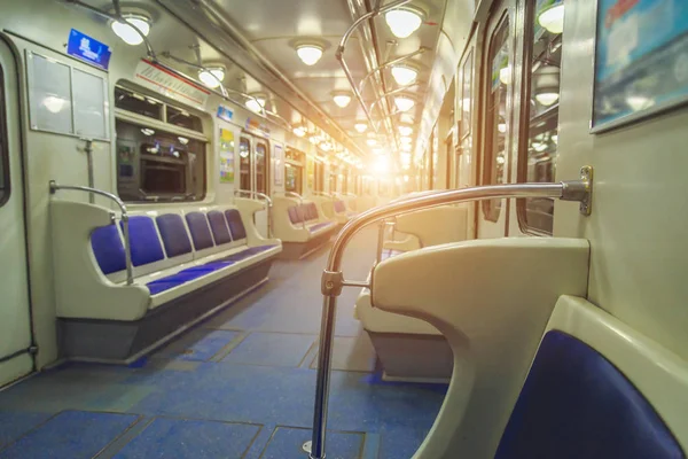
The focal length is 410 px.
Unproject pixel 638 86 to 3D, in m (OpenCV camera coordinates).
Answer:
(0.60, -0.29, 0.84)

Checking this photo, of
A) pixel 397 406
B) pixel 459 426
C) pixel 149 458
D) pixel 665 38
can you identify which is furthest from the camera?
pixel 397 406

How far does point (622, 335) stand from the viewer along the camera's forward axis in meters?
0.78

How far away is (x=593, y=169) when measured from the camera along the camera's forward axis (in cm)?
103

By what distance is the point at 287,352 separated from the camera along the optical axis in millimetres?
3154

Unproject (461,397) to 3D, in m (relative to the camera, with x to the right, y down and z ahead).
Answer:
(0.34, 0.49, 1.19)

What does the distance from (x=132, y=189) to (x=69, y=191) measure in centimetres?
101

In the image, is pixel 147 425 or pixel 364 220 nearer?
pixel 364 220

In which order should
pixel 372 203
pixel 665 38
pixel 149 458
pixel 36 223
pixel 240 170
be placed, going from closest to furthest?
pixel 665 38, pixel 149 458, pixel 36 223, pixel 240 170, pixel 372 203

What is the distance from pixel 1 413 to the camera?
2.26m

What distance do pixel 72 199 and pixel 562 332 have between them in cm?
345

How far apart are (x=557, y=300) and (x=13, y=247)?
3169 millimetres

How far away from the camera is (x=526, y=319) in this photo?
1103 mm

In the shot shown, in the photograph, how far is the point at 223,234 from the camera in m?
5.13

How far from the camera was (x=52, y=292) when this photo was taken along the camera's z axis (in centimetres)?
297

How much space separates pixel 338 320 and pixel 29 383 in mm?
2361

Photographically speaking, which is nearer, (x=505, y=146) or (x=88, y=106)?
(x=505, y=146)

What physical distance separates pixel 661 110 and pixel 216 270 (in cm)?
369

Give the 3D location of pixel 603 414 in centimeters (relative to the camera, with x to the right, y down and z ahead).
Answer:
(47, 34, 75)

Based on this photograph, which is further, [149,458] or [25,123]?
[25,123]

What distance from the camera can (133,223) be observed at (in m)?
3.61

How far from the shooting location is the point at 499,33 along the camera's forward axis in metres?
2.66

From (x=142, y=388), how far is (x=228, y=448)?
3.07 ft
